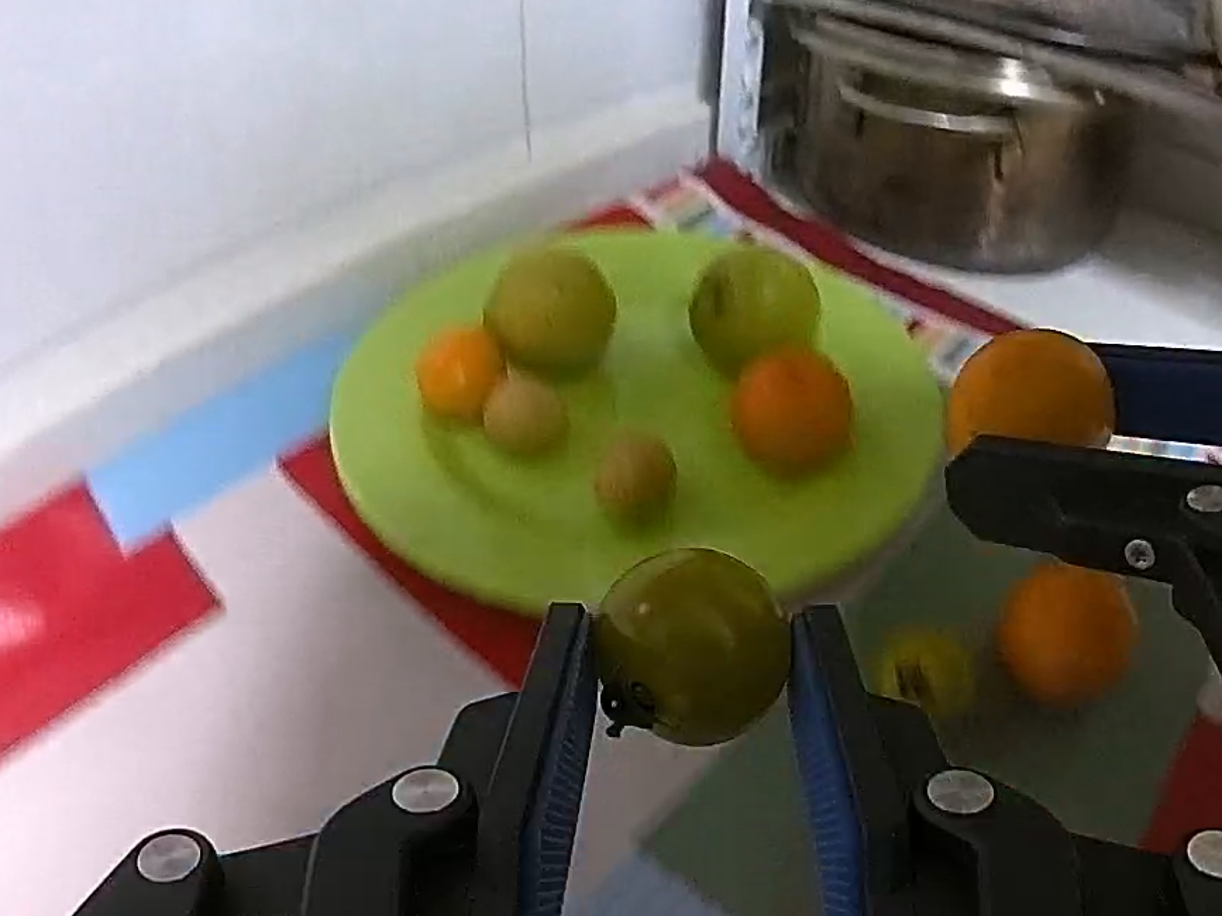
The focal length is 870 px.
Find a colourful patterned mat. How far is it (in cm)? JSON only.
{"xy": [40, 609], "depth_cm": 22.5}
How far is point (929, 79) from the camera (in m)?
0.359
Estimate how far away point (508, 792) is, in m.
0.083
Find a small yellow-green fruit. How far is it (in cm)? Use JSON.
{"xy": [928, 672], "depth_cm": 21.1}
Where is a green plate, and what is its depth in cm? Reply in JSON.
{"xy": [406, 468], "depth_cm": 27.7}
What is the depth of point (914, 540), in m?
0.281
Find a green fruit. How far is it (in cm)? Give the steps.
Location: (688, 644)
Opposite edges: (691, 548), (691, 746)
Size in the image = 746 - 548 = 198 px
Actual size ≈ 2.7 cm
Distance = focal length · actual size / size in the image = 870 · 2.7 / 198 = 11.9 cm
